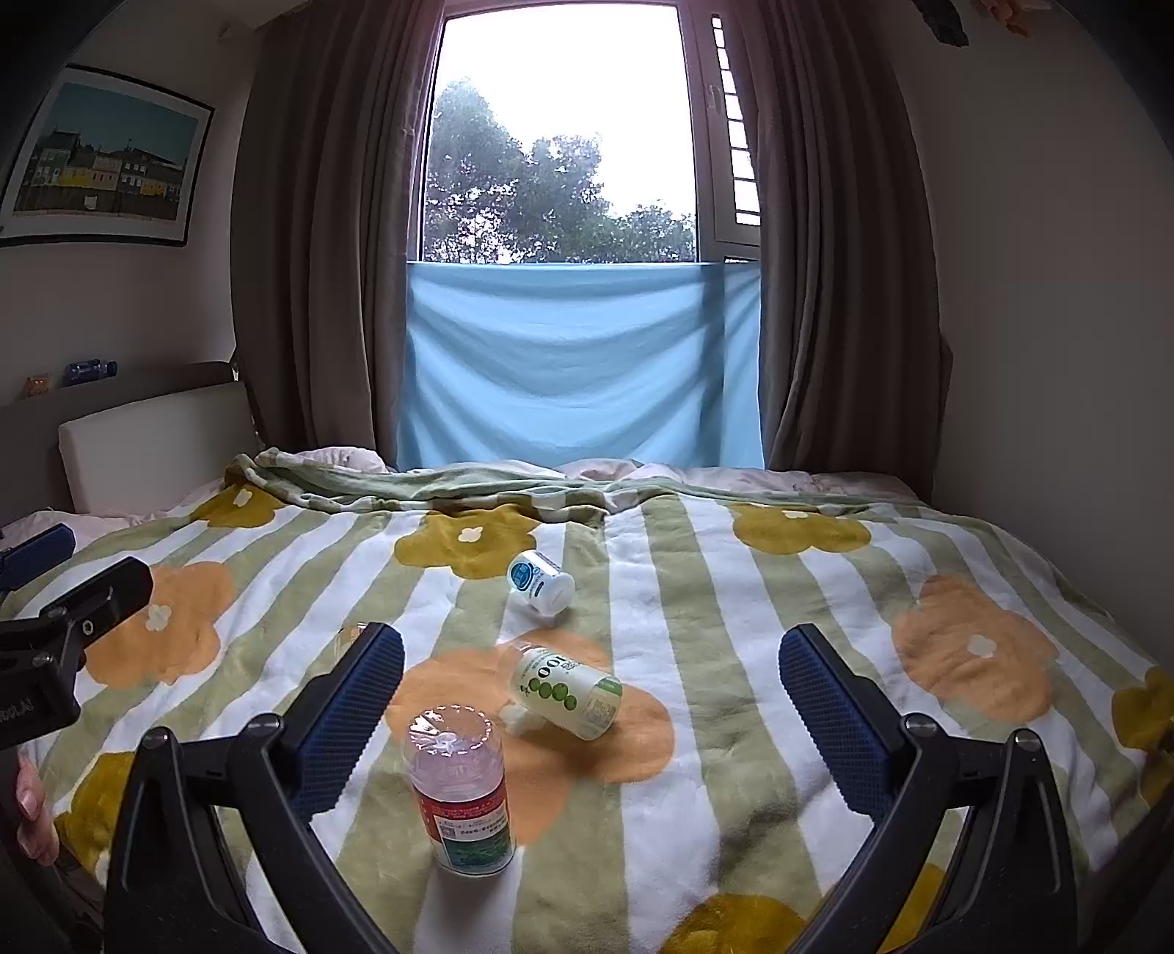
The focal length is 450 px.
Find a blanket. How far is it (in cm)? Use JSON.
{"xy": [735, 602], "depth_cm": 55.5}
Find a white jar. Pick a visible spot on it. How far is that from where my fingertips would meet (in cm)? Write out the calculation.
Where the fingertips would meet: pixel (590, 626), depth ≈ 12.9 cm
White jar: pixel (543, 582), depth ≈ 55.4 cm
Ahead = object depth - fingertip depth = 55.4 - 12.9 = 42.5 cm
Right of the fingertips ≈ -5.4 cm
Down from the fingertips ≈ 6.3 cm
Total distance = √(ahead² + right² + down²) = √(42.5² + (-5.4)² + 6.3²) = 43.3 cm
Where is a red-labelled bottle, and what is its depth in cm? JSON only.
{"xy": [461, 789], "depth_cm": 21.5}
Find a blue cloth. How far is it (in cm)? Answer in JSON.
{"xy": [581, 360], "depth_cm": 124.2}
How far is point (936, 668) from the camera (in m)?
0.381
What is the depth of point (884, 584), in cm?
51.9
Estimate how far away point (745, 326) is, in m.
1.196
